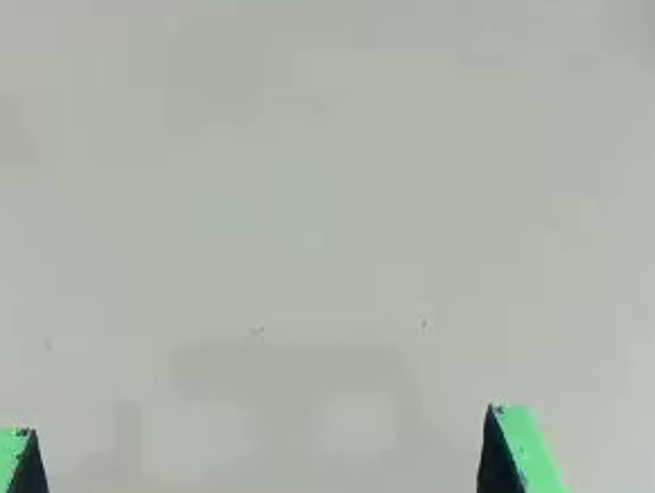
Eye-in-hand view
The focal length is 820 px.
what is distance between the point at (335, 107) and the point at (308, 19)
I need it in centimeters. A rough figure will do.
3
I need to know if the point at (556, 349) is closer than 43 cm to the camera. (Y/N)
Y
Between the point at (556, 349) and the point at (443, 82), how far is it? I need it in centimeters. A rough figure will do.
10
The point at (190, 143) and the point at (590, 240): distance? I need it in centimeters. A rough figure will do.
15
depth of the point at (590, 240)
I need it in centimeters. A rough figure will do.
29
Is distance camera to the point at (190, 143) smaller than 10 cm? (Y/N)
N
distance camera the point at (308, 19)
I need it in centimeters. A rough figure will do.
28
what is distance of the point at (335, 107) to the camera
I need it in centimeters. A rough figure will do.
28
